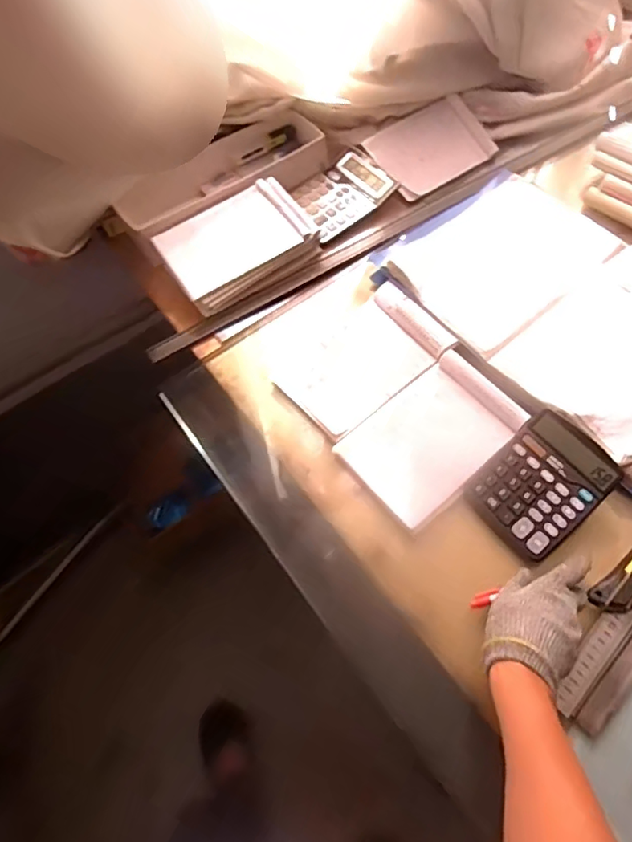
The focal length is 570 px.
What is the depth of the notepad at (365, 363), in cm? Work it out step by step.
Endpoints: (302, 413), (424, 311)
True size: about 20.9 cm
Size in the image = sqrt((424 - 302)^2 + (413 - 311)^2) = 159 px
Depth = focal length * true size / size in the image = 570 * 20.9 / 159 = 74.9 cm
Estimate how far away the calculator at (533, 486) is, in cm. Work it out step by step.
Endpoints: (588, 437), (495, 534)
True size: about 15.2 cm
Size in the image = sqrt((588 - 495)^2 + (534 - 437)^2) = 134 px
Depth = focal length * true size / size in the image = 570 * 15.2 / 134 = 64.7 cm
